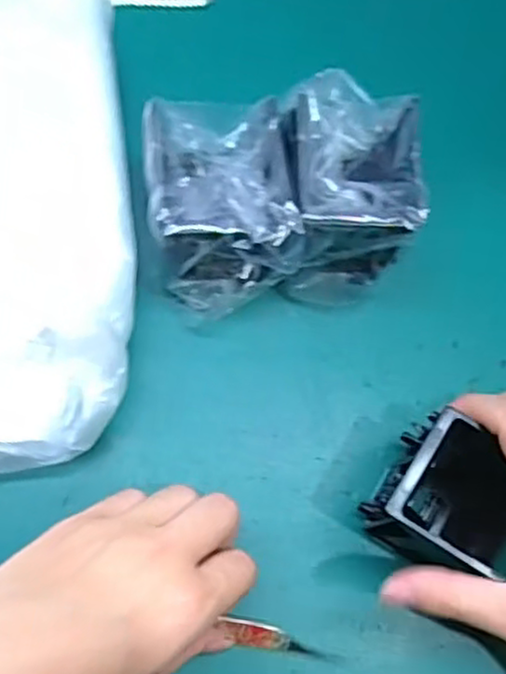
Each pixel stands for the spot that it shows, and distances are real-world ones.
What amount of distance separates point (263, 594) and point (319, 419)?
0.310 feet

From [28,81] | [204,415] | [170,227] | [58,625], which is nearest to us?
[58,625]

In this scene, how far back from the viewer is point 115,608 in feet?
0.801

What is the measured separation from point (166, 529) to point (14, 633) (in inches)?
2.77

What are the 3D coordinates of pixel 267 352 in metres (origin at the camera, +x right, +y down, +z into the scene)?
(0.008, 0.009, 0.373)

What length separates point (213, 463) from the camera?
0.351 m

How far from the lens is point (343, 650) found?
1.087ft

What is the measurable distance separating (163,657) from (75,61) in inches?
13.50

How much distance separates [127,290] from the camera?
0.328 meters

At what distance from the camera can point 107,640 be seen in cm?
23.9

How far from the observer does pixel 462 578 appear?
0.921 ft

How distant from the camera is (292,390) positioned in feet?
1.212

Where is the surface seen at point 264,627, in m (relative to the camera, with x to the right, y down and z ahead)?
(0.005, 0.140, 0.323)

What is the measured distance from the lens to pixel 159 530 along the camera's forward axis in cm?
27.6

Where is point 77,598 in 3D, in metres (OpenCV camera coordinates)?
(-0.064, 0.095, 0.246)

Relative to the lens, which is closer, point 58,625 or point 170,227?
point 58,625

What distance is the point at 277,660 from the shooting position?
0.323 metres

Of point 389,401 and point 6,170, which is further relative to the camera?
point 6,170

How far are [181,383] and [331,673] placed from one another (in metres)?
0.165

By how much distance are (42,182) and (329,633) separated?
32.1 cm

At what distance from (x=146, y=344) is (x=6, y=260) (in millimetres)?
156

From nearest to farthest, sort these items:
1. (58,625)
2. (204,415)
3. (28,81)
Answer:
(58,625) → (204,415) → (28,81)

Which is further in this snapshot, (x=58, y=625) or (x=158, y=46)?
(x=158, y=46)
